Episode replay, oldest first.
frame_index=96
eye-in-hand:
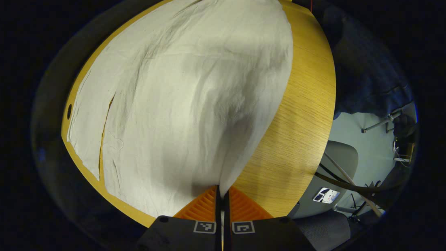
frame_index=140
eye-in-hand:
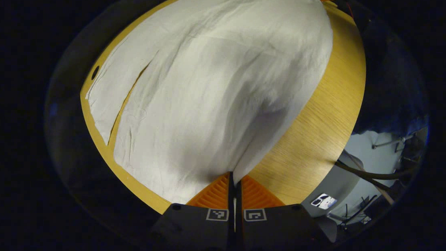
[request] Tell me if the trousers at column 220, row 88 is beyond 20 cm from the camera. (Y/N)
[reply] N
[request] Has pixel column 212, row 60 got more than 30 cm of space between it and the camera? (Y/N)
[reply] N
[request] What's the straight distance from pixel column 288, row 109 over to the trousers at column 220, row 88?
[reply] Roughly 7.7 cm.
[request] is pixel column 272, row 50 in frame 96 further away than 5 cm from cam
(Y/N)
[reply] Y
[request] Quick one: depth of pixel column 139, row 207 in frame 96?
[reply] Looks like 13.8 cm.
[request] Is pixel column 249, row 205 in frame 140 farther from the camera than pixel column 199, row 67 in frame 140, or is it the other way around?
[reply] Pixel column 199, row 67 in frame 140 is more distant.
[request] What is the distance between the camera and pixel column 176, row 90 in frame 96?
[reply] About 12.7 cm.
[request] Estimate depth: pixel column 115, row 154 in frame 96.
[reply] 13.9 cm.
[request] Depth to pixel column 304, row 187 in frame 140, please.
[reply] I'd estimate 12.3 cm.
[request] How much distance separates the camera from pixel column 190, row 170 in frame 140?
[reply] Pixel column 190, row 170 in frame 140 sits about 15.2 cm away.
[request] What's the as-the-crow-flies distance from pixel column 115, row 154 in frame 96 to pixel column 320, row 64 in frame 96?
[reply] About 31.4 cm apart.
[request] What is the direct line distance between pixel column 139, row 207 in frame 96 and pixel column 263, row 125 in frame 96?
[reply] My estimate is 23.7 cm.
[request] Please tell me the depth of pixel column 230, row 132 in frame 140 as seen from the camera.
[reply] I'd estimate 13.6 cm.
